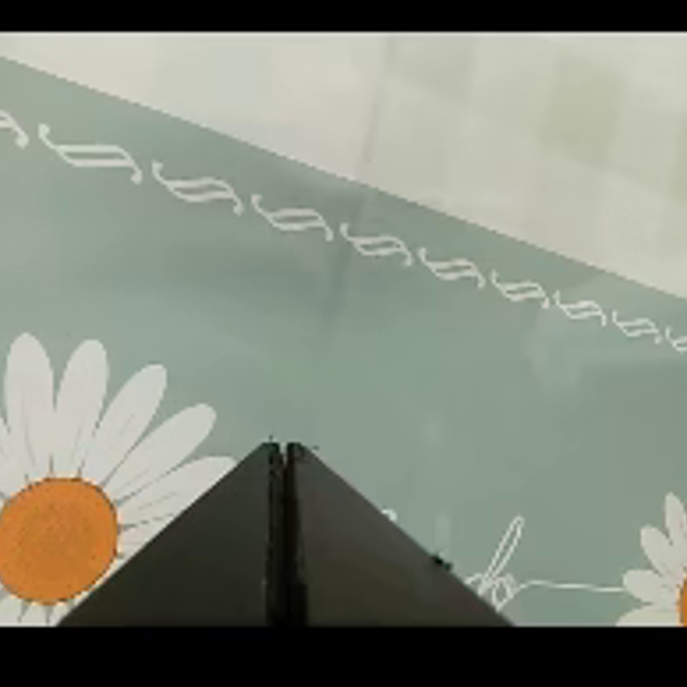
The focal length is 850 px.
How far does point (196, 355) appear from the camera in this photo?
0.876 feet

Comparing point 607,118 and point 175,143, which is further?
point 607,118

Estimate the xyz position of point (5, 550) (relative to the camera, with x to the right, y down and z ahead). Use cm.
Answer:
(-9.7, 5.9, 23.8)

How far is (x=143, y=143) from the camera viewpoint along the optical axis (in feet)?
0.834

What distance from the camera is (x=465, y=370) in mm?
326

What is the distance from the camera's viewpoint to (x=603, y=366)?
36.5 centimetres

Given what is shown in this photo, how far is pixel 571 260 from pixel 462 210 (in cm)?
6.0

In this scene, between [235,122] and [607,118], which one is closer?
[235,122]

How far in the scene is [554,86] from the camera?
33.9cm

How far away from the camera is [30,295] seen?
23.9cm

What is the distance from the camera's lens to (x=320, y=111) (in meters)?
0.285

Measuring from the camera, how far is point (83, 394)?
24.8 centimetres

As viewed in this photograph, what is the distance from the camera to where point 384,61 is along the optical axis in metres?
0.297

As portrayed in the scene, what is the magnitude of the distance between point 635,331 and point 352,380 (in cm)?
14.5

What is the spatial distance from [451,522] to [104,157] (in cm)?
18.4

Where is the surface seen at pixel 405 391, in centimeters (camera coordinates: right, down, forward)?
(2.2, 1.7, 31.1)

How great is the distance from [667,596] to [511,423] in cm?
13.1

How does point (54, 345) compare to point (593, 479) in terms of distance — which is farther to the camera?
point (593, 479)

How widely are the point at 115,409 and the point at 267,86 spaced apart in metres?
0.114

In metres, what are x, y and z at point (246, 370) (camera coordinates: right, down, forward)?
(-0.032, 0.009, 0.277)

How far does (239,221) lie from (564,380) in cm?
15.8
